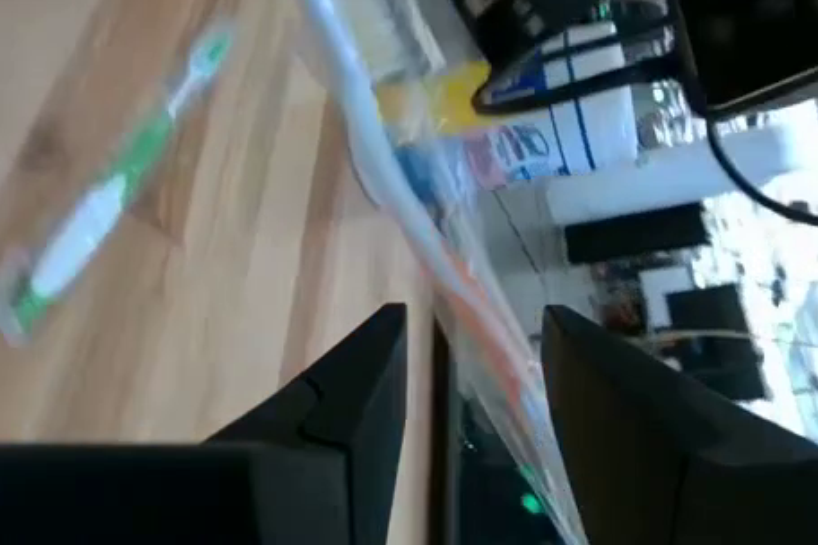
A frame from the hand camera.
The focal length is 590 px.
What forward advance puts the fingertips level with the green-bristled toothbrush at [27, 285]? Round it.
~4 inches
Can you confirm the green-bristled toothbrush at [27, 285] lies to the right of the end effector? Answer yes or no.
no
